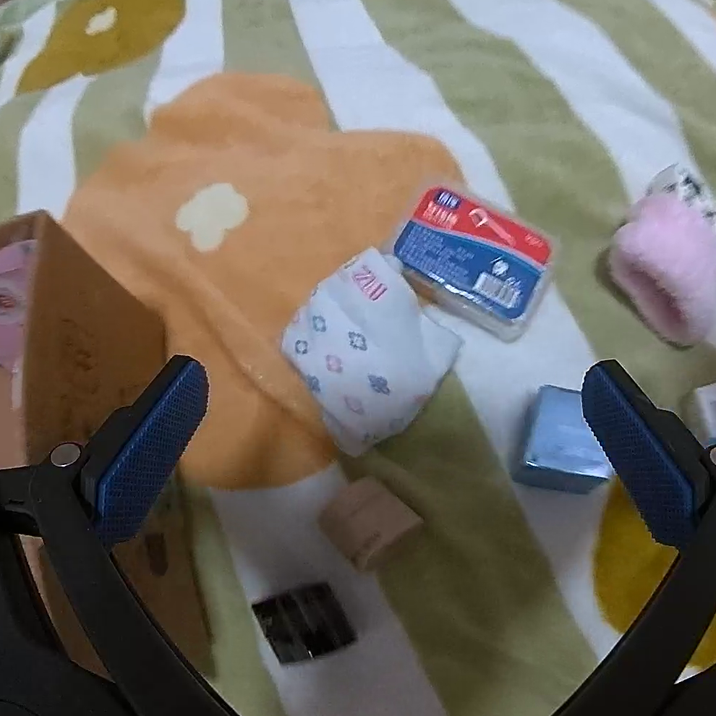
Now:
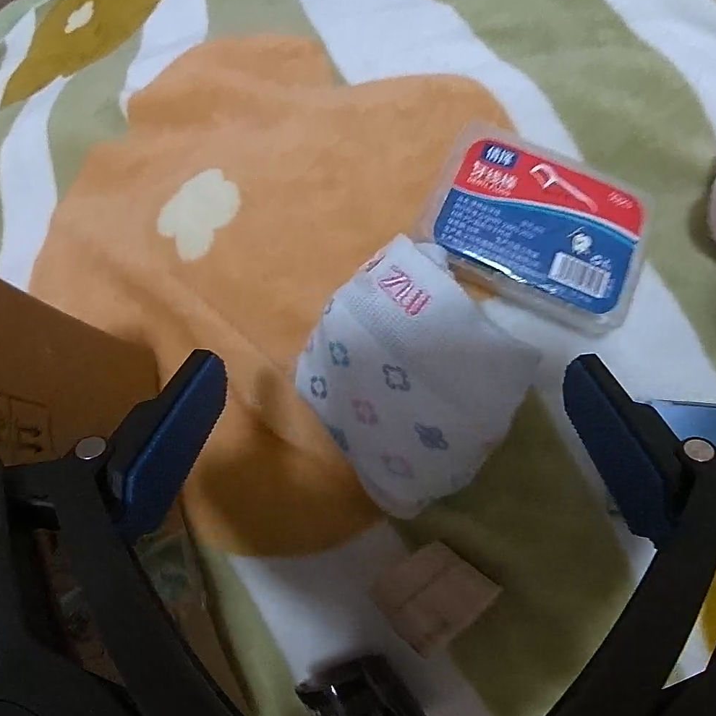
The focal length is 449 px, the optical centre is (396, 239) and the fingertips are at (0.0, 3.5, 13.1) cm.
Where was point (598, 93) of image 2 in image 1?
[534, 159]
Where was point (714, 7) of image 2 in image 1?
[648, 94]
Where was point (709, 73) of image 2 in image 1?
[632, 149]
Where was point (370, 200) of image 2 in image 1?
[350, 222]
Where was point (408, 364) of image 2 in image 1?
[367, 333]
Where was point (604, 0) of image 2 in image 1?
[554, 84]
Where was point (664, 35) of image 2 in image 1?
[599, 116]
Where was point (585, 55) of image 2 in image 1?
[531, 128]
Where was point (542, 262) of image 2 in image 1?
[469, 278]
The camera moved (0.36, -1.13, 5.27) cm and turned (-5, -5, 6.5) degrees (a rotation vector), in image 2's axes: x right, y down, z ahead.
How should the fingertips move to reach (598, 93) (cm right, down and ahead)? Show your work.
In image 1: (534, 159)
Lens distortion: too large to triangulate
Estimated depth ≈ 15.8 cm
Right of the camera ≈ 8.0 cm
Down from the camera ≈ -5.8 cm
Offset = (right, down, depth) - fingertips = (8.0, -5.8, 15.8) - (0.0, 3.5, 13.1) = (8.0, -9.3, 2.7) cm
Between the fingers? no
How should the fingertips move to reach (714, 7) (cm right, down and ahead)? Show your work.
In image 1: (648, 94)
Lens distortion: too large to triangulate
Estimated depth ≈ 15.7 cm
Right of the camera ≈ 15.7 cm
Down from the camera ≈ -11.4 cm
Offset = (right, down, depth) - fingertips = (15.7, -11.4, 15.7) - (0.0, 3.5, 13.1) = (15.7, -14.9, 2.6) cm
Between the fingers? no
